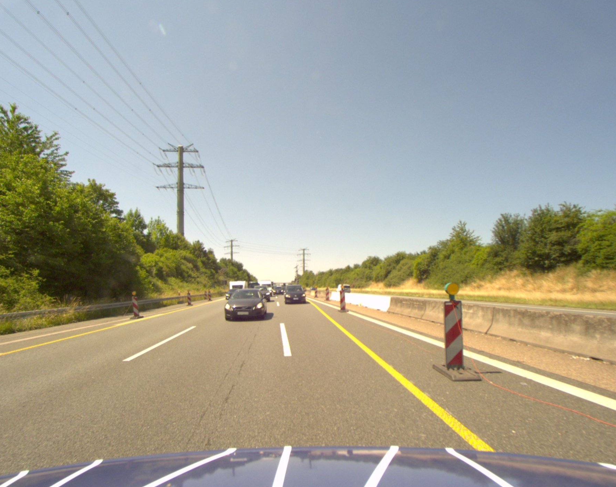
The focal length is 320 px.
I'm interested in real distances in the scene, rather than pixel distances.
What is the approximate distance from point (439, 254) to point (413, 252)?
1707 cm

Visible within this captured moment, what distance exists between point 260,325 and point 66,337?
23.7ft

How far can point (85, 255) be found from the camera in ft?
72.2

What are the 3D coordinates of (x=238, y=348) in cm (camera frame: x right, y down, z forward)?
(-188, 282, 798)

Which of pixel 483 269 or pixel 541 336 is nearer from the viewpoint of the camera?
pixel 541 336

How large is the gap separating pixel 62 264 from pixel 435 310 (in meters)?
20.0

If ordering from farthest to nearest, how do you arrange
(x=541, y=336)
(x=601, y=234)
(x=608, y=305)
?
(x=601, y=234) > (x=608, y=305) > (x=541, y=336)

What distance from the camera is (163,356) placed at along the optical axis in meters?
7.33

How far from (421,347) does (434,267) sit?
53966mm

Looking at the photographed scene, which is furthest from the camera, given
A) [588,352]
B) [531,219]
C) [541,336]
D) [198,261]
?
[198,261]

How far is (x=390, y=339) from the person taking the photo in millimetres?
9077

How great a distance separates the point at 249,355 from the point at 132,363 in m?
2.66

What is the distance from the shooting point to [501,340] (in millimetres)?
8188

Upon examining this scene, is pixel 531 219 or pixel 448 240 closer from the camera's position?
pixel 531 219

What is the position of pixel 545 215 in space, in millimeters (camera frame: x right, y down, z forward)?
(26910, -2805, 38886)

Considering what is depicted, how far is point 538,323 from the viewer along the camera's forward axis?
738 centimetres

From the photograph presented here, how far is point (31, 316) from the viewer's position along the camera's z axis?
42.3 ft

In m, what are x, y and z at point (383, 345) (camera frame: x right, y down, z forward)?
(1.94, 2.72, 8.15)

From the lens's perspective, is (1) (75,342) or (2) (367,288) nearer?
(1) (75,342)

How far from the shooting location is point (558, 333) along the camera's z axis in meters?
6.83

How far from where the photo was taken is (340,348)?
7856 millimetres

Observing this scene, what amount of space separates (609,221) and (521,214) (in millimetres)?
13301

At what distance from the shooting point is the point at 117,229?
25.8 m
